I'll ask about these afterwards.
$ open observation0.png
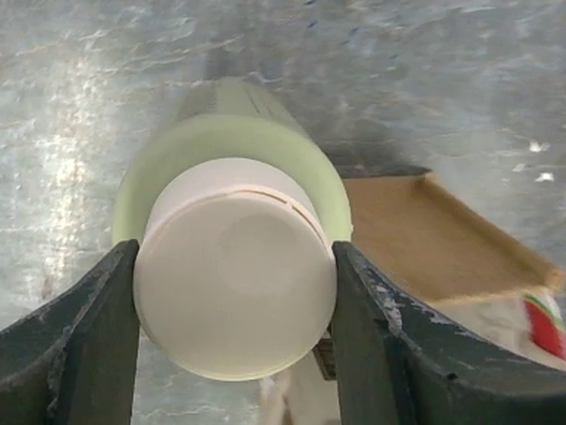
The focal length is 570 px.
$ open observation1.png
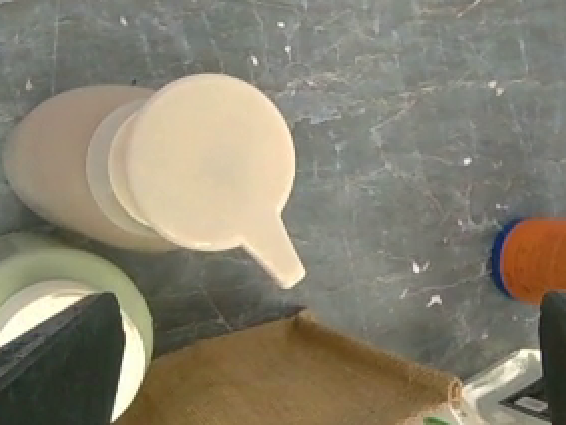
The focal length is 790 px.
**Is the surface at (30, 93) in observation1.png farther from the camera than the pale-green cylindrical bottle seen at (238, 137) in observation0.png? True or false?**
True

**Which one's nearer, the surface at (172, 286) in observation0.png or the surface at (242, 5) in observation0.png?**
The surface at (172, 286) in observation0.png

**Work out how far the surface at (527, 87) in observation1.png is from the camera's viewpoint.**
Around 507 mm

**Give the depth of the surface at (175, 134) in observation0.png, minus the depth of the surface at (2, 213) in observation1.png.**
-232 mm

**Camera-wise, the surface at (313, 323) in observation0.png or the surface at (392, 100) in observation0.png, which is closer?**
The surface at (313, 323) in observation0.png

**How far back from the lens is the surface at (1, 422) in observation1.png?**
Around 98 mm

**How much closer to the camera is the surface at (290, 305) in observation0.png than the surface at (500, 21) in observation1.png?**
365 mm

